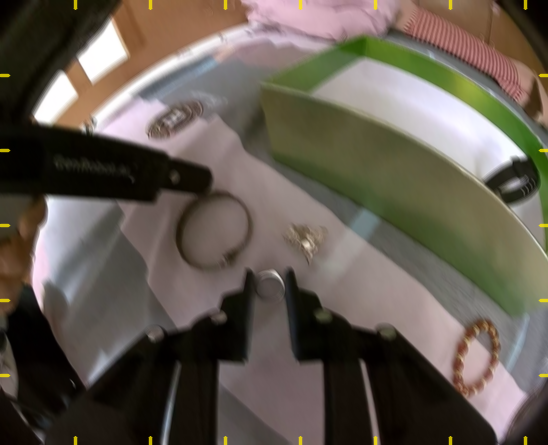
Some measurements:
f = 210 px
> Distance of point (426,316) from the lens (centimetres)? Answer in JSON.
{"value_cm": 9.8}
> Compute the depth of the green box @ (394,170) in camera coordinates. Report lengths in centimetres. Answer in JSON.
{"value_cm": 9.5}
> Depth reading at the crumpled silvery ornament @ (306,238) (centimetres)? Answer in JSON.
{"value_cm": 13.4}
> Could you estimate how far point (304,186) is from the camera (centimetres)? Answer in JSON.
{"value_cm": 15.5}
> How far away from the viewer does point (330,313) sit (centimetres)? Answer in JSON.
{"value_cm": 7.7}
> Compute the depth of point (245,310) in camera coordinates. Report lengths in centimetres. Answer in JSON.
{"value_cm": 8.2}
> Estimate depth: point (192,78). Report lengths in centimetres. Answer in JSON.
{"value_cm": 30.0}
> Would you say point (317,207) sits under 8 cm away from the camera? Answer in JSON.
{"value": false}
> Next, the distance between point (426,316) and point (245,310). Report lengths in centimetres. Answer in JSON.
{"value_cm": 11.4}
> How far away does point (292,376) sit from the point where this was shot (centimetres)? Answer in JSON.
{"value_cm": 9.8}
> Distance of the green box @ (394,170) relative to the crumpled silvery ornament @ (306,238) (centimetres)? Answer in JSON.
{"value_cm": 6.8}
